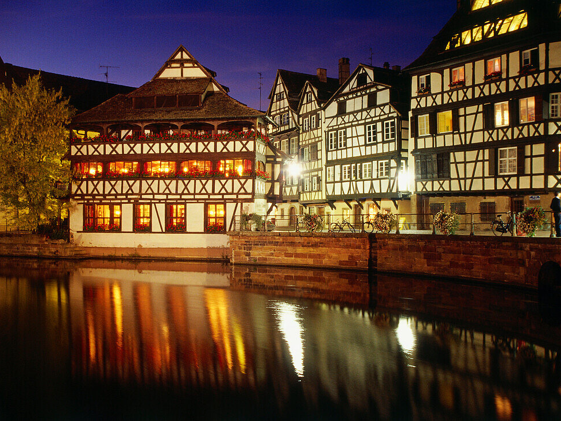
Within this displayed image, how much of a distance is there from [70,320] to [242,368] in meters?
7.68

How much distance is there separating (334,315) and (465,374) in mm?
6148

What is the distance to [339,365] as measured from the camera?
11515mm

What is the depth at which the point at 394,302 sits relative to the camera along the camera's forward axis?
1823 centimetres

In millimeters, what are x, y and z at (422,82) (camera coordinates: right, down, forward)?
(9678, -8703, 32025)

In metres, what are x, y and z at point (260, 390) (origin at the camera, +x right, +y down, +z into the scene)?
(-0.43, 3.83, 10.06)

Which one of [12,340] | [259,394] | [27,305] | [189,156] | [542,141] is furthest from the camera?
[189,156]

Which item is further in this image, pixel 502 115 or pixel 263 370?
pixel 502 115

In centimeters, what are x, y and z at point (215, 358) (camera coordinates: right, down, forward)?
(-166, 376, 1196)

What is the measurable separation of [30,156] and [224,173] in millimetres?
13263

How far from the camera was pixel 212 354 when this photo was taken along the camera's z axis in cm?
1233

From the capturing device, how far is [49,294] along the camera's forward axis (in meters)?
20.0

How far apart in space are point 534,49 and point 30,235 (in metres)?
33.6

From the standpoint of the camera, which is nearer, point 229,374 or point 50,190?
point 229,374

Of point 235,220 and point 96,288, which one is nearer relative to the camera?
point 96,288

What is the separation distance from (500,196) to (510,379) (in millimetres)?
19227

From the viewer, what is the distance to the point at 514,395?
9.86m

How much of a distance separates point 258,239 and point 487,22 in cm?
1920

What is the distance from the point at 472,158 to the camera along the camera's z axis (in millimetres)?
29118

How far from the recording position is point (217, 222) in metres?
30.4

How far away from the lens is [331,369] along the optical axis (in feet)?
36.9

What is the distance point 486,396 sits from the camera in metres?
9.82

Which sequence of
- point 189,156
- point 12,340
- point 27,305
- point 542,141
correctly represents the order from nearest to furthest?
1. point 12,340
2. point 27,305
3. point 542,141
4. point 189,156
